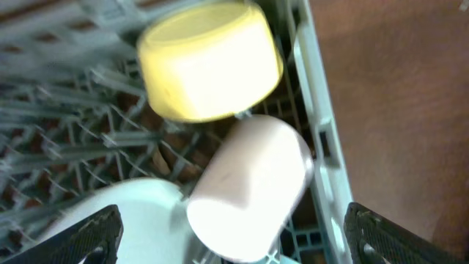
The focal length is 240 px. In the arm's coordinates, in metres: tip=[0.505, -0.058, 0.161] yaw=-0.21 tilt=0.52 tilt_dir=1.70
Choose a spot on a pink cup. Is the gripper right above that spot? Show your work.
Pink cup: pixel (249, 182)
Going straight down, the gripper lands at: (248, 193)
Error right in the picture ~ 0.000 m
Error up in the picture ~ 0.005 m
Picture right, in the arm's axes = (cos(yaw), sin(yaw)) = (cos(-0.21), sin(-0.21)) = (0.978, -0.208)
Picture up, in the arm's axes = (-sin(yaw), cos(yaw)) = (0.208, 0.978)
Move = error right * picture right + error up * picture up = 0.000 * (0.978, -0.208) + 0.005 * (0.208, 0.978) = (0.001, 0.005) m
New position = tip + move = (0.505, -0.058) + (0.001, 0.005) = (0.506, -0.053) m
Length of the move = sqrt(0.001**2 + 0.005**2) = 0.005 m
Lined up (within 0.02 m)? 0.005 < 0.02, so yes
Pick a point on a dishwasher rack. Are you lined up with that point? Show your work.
Dishwasher rack: pixel (315, 110)
Going straight down, the gripper lands at: (248, 193)
Error right in the picture ~ 0.040 m
Error up in the picture ~ 0.051 m
Picture right, in the arm's axes = (cos(yaw), sin(yaw)) = (cos(-0.21), sin(-0.21)) = (0.978, -0.208)
Picture up, in the arm's axes = (-sin(yaw), cos(yaw)) = (0.208, 0.978)
Move = error right * picture right + error up * picture up = 0.040 * (0.978, -0.208) + 0.051 * (0.208, 0.978) = (0.050, 0.042) m
New position = tip + move = (0.505, -0.058) + (0.050, 0.042) = (0.555, -0.016) m
Length of the move = sqrt(0.050**2 + 0.042**2) = 0.065 m
Lined up (within 0.02 m)? 0.065 >= 0.02, so no
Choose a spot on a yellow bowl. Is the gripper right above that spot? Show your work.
Yellow bowl: pixel (209, 59)
Going straight down, the gripper lands at: (248, 193)
Error right in the picture ~ -0.024 m
Error up in the picture ~ 0.080 m
Picture right, in the arm's axes = (cos(yaw), sin(yaw)) = (cos(-0.21), sin(-0.21)) = (0.978, -0.208)
Picture up, in the arm's axes = (-sin(yaw), cos(yaw)) = (0.208, 0.978)
Move = error right * picture right + error up * picture up = -0.024 * (0.978, -0.208) + 0.080 * (0.208, 0.978) = (-0.007, 0.083) m
New position = tip + move = (0.505, -0.058) + (-0.007, 0.083) = (0.498, 0.025) m
Length of the move = sqrt((-0.007)**2 + 0.083**2) = 0.083 m
Lined up (within 0.02 m)? 0.083 >= 0.02, so no
